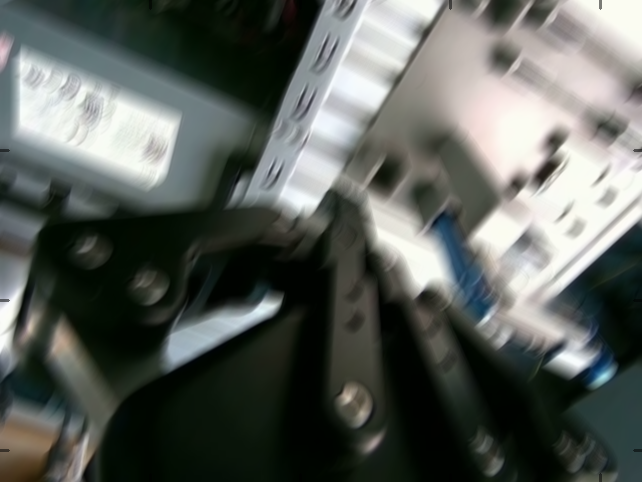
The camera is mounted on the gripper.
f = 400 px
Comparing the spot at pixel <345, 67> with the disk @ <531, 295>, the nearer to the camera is the disk @ <531, 295>.
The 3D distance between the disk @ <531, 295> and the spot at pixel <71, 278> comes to 0.29 meters.
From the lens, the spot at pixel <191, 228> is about 0.09 meters away.
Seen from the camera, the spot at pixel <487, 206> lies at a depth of 0.24 meters.
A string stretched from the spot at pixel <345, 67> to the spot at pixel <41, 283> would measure 0.31 meters.
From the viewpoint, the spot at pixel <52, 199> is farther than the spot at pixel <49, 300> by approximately 0.15 meters.
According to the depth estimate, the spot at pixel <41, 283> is 0.07 meters from the camera.
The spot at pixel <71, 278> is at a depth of 0.07 meters.
